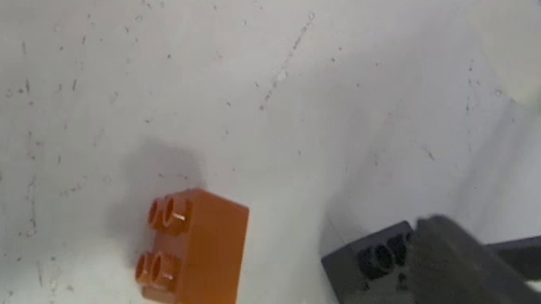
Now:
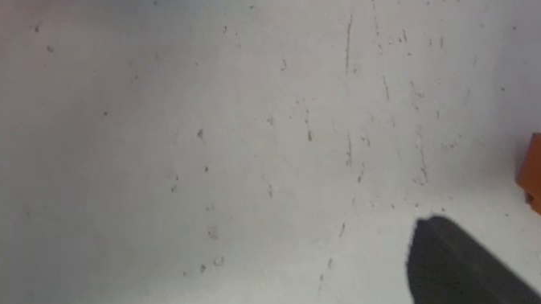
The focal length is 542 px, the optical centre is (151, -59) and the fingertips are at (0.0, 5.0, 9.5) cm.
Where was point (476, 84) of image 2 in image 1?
[113, 121]
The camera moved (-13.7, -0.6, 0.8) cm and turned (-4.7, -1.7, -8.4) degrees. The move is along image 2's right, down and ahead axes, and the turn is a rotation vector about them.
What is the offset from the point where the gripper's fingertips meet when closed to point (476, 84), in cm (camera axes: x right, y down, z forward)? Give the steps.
In image 1: (113, 121)
Lens distortion: small
Without the rotation = (113, 121) rotated by (4.7, 1.7, 8.4) degrees = (108, 67)
Disparity in x = 108 - 476 = -368 px
Pixels from centre = 108 - 151 = -43 px
Depth = (focal length · move right - pixels from centre · move ahead) / disparity = (542 · (-13.7) - (-43) · 0.8) / (-368) = (-7425.4 - (-34.4)) / (-368) = -7391 / (-368) = 20.1 cm
Right of the camera ≈ 12.1 cm
Down from the camera ≈ 5.0 cm
Offset = (right, down, depth) - fingertips = (12.1, 5.0, 20.1) - (0.0, 5.0, 9.5) = (12.1, 0.0, 10.6) cm
Would the fingertips close on that exact spot? no
